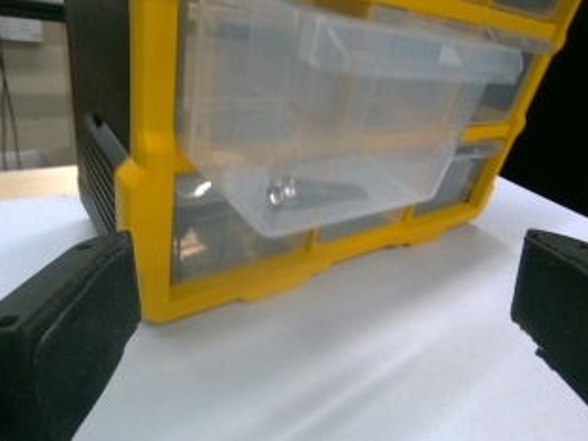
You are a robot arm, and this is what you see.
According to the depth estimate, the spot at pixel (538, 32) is 0.358 metres from the camera.
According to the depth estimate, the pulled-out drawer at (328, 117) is 0.152 metres from the camera.
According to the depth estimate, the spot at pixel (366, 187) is 0.186 metres from the camera.
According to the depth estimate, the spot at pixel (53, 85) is 1.230 metres from the camera.
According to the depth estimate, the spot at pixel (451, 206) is 0.453 metres from the camera.
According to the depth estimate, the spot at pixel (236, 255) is 0.286 metres from the camera.
